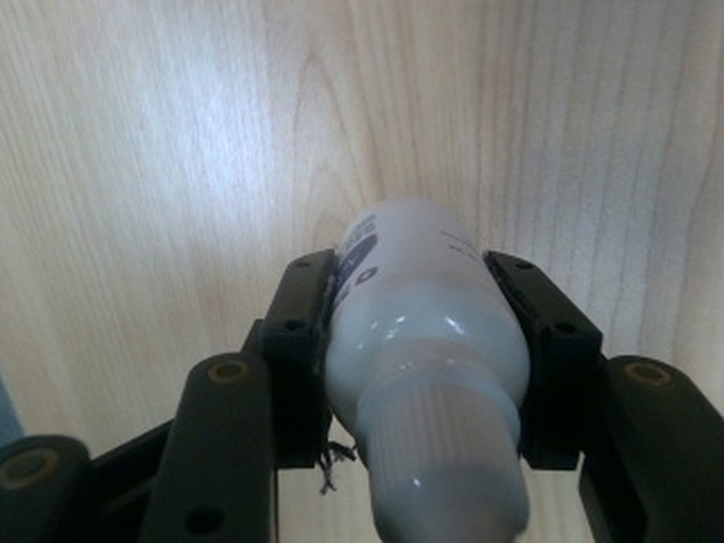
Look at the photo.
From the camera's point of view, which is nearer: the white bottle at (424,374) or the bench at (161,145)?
The white bottle, I think.

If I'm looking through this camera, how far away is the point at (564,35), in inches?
About 5.2 inches from the camera.

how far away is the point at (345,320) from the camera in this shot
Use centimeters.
I'd estimate 7.9 centimeters.

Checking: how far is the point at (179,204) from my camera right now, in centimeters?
I'd say 15.1 centimeters.

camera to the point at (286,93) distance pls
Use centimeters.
Around 13.9 centimeters.

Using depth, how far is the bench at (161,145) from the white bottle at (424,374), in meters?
Estimated: 0.115 meters.

